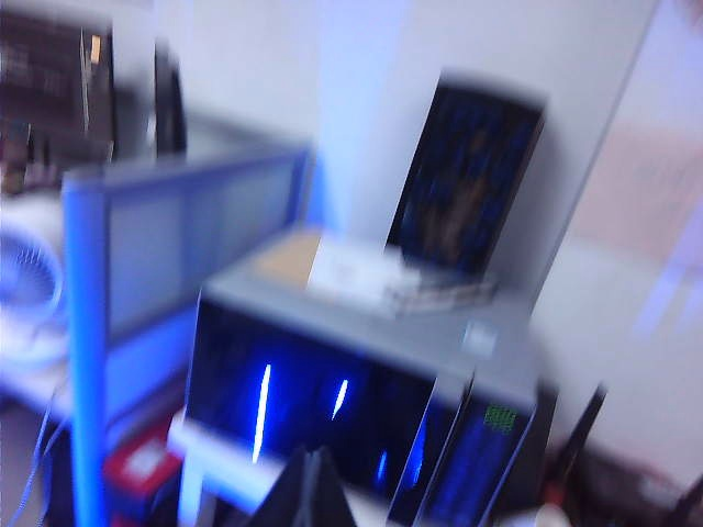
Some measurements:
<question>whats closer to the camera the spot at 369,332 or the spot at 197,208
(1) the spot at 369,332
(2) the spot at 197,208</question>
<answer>1</answer>
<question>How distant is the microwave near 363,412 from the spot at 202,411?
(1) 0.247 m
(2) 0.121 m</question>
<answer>1</answer>
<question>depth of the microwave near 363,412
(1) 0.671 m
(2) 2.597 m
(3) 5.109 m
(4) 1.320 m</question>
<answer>1</answer>
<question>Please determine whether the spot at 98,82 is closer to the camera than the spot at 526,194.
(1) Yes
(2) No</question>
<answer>2</answer>
